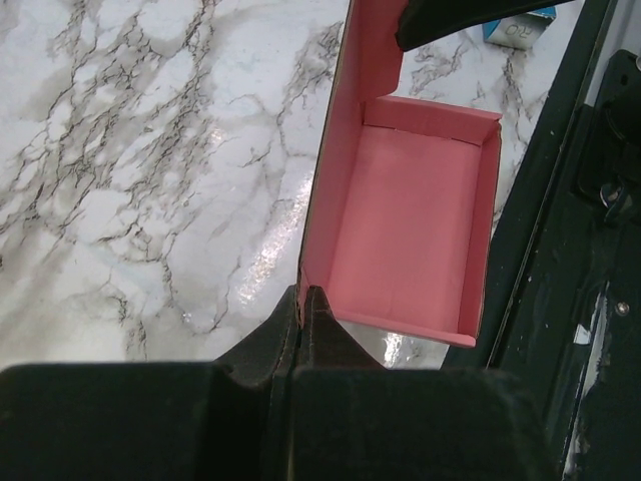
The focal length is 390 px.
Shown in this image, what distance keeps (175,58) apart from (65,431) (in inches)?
14.00

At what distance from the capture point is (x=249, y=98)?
0.32m

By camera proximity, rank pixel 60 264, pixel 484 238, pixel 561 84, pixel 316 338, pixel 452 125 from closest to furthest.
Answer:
1. pixel 316 338
2. pixel 484 238
3. pixel 452 125
4. pixel 60 264
5. pixel 561 84

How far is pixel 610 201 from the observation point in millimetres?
334

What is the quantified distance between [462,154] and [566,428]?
20.1cm

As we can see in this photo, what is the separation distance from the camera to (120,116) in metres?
0.30

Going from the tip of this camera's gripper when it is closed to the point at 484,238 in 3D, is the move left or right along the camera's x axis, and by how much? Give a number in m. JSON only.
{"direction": "right", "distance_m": 0.093}

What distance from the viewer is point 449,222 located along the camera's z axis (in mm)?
224

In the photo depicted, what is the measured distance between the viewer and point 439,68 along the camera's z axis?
1.204 ft

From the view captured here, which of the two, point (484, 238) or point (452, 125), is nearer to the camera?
point (484, 238)

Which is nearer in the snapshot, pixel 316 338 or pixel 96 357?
pixel 316 338

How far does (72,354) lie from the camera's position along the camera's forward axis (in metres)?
0.24

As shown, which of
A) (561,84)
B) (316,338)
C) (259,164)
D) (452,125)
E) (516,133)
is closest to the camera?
(316,338)

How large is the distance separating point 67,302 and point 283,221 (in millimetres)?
150

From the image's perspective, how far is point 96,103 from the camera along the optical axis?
299mm

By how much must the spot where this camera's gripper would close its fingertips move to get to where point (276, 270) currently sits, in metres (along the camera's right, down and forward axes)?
(-0.026, -0.001, 0.126)

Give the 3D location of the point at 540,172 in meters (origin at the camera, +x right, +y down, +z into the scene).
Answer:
(0.192, -0.064, 0.345)

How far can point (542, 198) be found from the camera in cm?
33.7

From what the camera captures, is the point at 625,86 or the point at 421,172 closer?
the point at 421,172

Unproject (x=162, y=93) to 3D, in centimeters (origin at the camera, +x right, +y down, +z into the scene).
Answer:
(-12.8, -12.1, 31.1)

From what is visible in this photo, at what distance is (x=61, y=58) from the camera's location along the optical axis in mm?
308

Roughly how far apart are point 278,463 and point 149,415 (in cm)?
4.5

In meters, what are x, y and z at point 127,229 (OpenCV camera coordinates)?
(-0.135, -0.011, 0.269)

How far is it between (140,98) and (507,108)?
12.63 inches

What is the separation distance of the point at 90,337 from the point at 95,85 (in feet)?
0.64

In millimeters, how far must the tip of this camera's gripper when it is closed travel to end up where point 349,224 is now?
88

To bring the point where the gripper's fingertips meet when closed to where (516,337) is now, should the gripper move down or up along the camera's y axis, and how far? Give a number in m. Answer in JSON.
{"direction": "down", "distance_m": 0.049}
